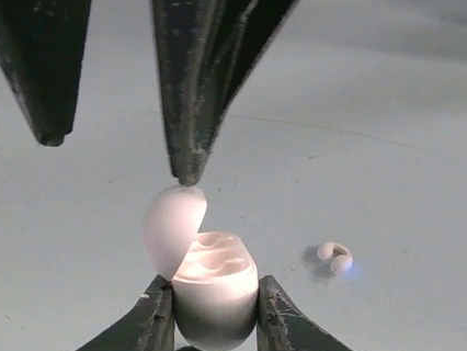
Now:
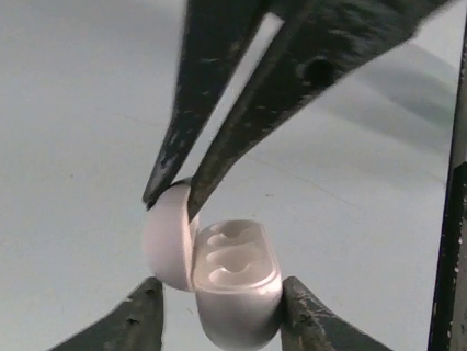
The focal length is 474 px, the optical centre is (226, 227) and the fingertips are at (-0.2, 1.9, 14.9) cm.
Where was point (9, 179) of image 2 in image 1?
[53, 197]
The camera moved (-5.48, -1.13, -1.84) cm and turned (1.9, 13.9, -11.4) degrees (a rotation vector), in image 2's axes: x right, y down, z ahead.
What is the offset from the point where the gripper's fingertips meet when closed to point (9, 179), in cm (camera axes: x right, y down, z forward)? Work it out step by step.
In image 1: (53, 197)
Lens distortion: small
With the camera's turn undone = (53, 197) rotated by (-1.9, -13.9, 11.4) degrees = (-82, 160)
Parallax in x = -82 − 9 = -91 px
Pixels from centre = -82 − 226 = -308 px
Depth = (focal length × move right − pixels from centre × move ahead) ÷ parallax = (474 × (-5.48) − (-308) × (-1.84)) ÷ (-91) = (-2597.52 − 566.72) ÷ (-91) = -3164.24 ÷ (-91) = 34.8 cm
Right of the camera = (x − centre x) × depth ÷ focal length = (9 − 226) × 34.8 ÷ 474 = -15.9 cm
Down from the camera = (y − centre y) × depth ÷ focal length = (179 − 227) × 34.8 ÷ 474 = -3.5 cm
Offset = (right, down, depth) − fingertips = (-15.9, -3.5, 34.8) − (-0.2, 1.9, 14.9) = (-15.7, -5.4, 19.9) cm
Would closing now pinch that exact spot? no
